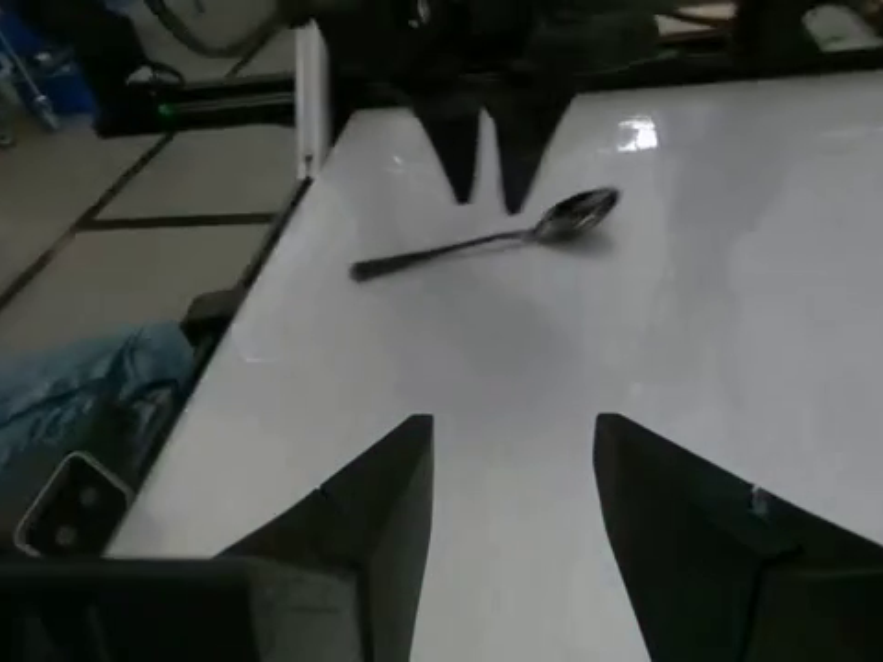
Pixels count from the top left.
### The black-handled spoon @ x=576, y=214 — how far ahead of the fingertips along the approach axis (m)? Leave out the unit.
0.270

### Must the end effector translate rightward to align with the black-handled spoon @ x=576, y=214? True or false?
True.

